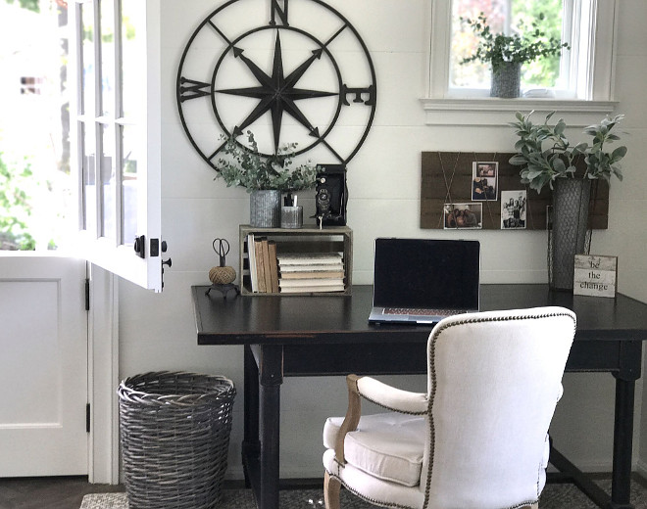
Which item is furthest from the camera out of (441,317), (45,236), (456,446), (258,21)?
(45,236)

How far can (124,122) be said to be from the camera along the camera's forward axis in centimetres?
285

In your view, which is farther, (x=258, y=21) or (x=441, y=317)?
(x=258, y=21)

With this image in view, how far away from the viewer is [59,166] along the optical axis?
5.61 metres

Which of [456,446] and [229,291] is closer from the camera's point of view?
[456,446]

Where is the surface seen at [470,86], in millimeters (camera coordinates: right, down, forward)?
(573, -657, 3447)

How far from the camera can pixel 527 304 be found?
9.80 feet

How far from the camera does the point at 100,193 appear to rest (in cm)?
307

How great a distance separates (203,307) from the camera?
2814 millimetres

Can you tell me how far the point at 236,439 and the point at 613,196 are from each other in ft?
5.74

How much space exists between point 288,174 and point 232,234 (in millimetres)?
356

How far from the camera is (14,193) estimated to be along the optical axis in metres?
5.66

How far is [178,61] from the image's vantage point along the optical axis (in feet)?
10.5

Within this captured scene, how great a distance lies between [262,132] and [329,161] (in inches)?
10.8

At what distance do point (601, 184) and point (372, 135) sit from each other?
914mm

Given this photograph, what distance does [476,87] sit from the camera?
3447mm

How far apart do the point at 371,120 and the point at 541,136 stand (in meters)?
0.63

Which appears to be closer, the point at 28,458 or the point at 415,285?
the point at 415,285

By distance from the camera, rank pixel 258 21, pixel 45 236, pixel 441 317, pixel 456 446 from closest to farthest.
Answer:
pixel 456 446 → pixel 441 317 → pixel 258 21 → pixel 45 236

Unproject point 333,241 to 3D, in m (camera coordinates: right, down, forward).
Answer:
(0.04, -0.05, 3.31)

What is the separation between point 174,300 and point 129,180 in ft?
1.98

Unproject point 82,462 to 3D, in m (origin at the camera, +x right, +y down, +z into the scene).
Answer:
(-0.93, 0.81, 3.41)

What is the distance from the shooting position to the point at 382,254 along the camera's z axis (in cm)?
281
